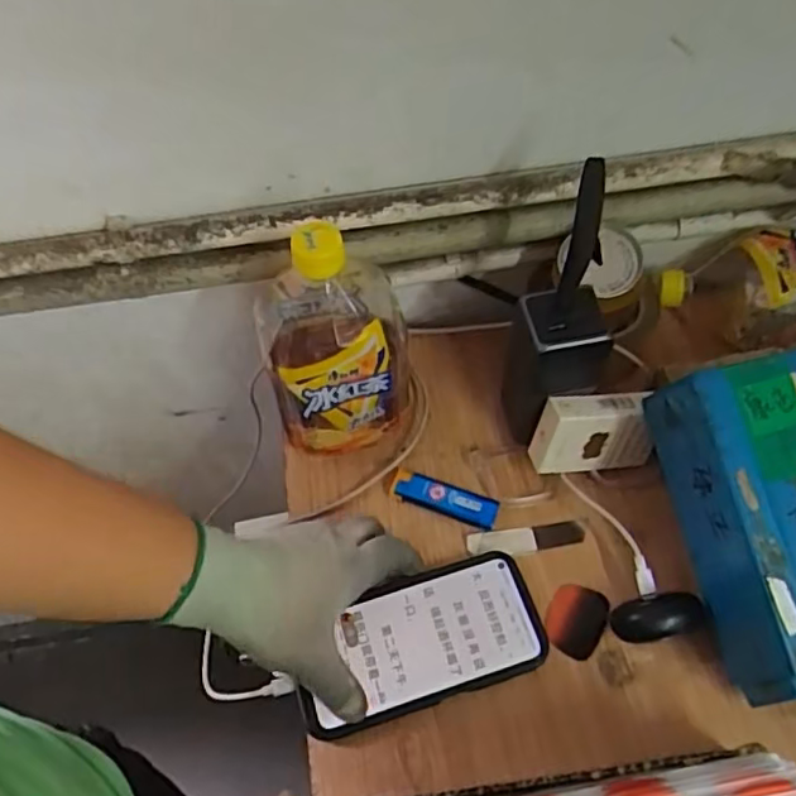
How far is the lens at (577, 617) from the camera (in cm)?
49.7
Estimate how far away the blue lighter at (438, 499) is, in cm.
54.1
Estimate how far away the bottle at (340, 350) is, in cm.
49.9
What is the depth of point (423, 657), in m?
0.483
